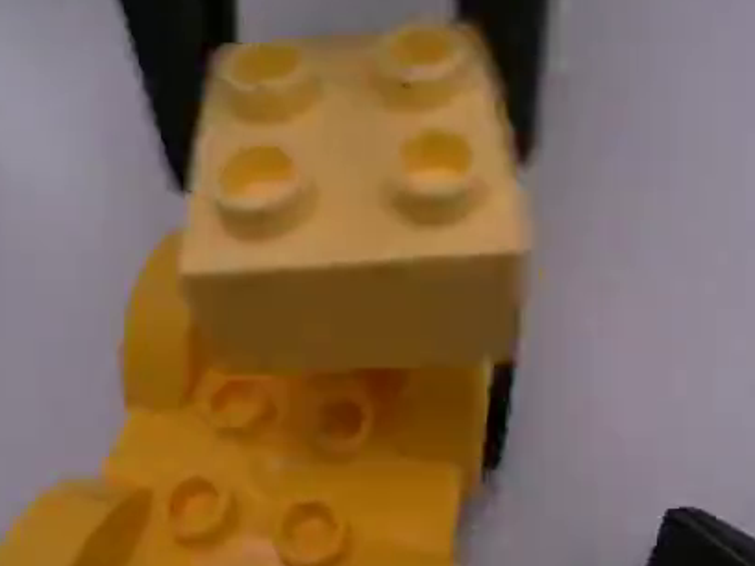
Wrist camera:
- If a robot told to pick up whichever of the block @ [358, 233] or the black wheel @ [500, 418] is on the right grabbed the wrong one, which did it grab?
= the block
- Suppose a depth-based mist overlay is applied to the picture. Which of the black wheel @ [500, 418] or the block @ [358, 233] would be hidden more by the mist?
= the black wheel
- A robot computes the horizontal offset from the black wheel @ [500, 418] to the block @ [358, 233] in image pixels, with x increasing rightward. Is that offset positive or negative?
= negative
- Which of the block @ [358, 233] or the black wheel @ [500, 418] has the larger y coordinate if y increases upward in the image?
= the block
